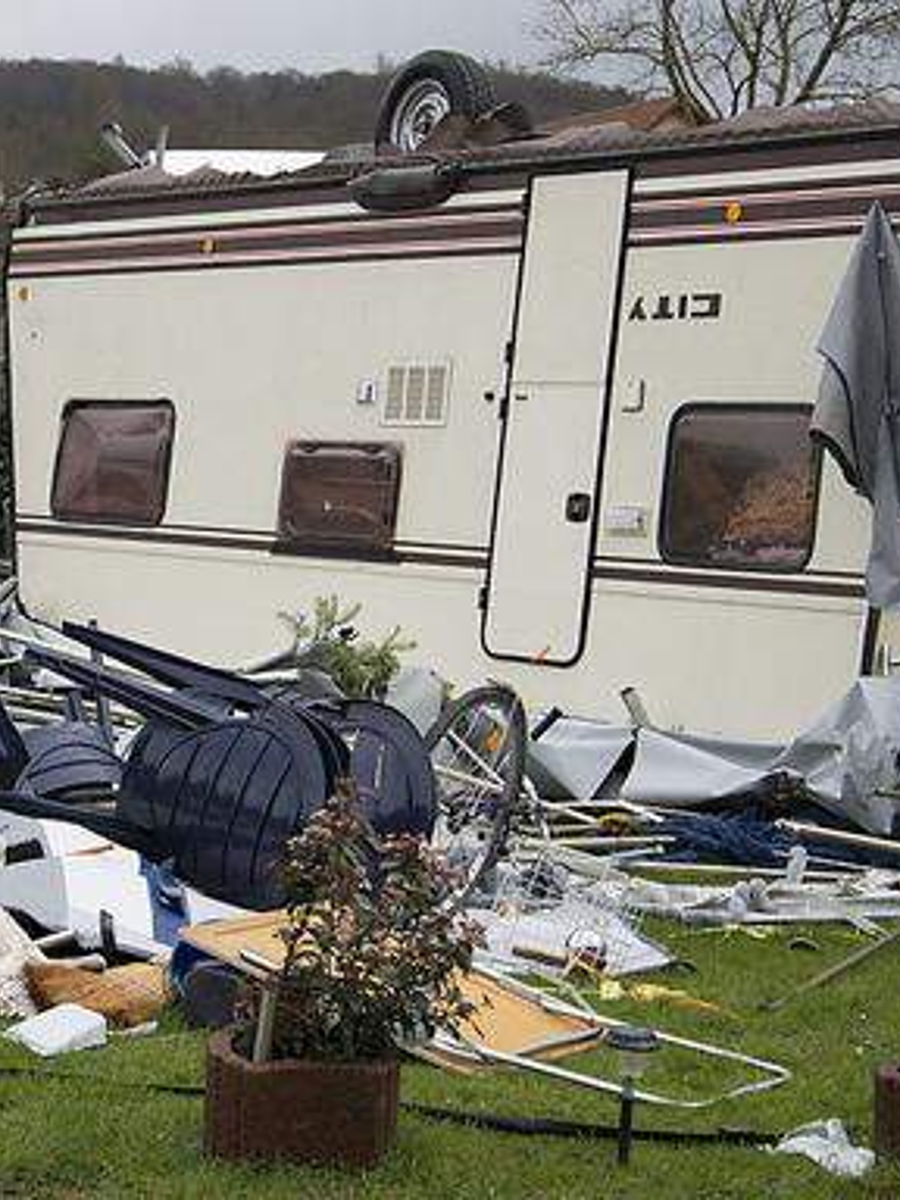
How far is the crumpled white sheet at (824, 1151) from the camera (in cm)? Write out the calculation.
Opposite edges: (784, 1134), (872, 1169)
Physical span ≈ 20.2 cm
Span in pixels = √((872 - 784)² + (1169 - 1134)²) = 95 px
Focal length ≈ 2450 px
Depth = focal length · physical span / span in pixels = 2450 · 20.2 / 95 = 520.9 cm
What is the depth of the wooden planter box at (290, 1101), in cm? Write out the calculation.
Opposite edges: (204, 1096), (399, 1108)
Physical span ≈ 39.0 cm
Span in pixels = √((399 - 204)² + (1108 - 1096)²) = 195 px
Depth = focal length · physical span / span in pixels = 2450 · 39.0 / 195 = 490.0 cm
